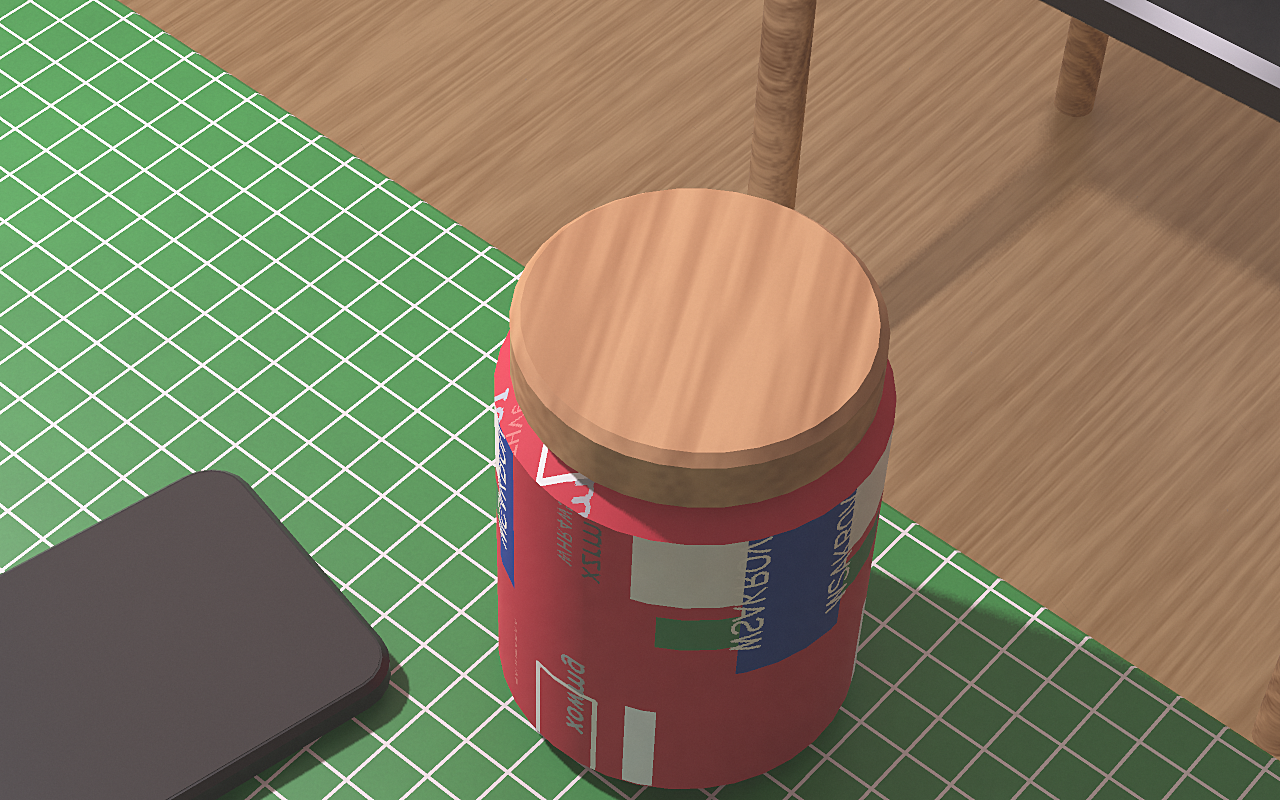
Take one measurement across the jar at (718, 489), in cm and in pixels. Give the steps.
Real size ~ 7.4 cm
Edge pixels: (496, 489), (883, 489)
Size in pixels = 883 - 496 = 387 px
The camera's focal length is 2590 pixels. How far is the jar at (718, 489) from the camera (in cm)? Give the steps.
Depth = focal length * real size / size in pixels = 2590 * 7.4 / 387 = 49.5 cm
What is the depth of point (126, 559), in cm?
55.9
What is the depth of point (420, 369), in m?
0.608
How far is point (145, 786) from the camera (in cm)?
52.1
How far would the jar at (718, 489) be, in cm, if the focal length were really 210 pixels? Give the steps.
Depth = focal length * real size / size in pixels = 210 * 7.4 / 387 = 4.0 cm
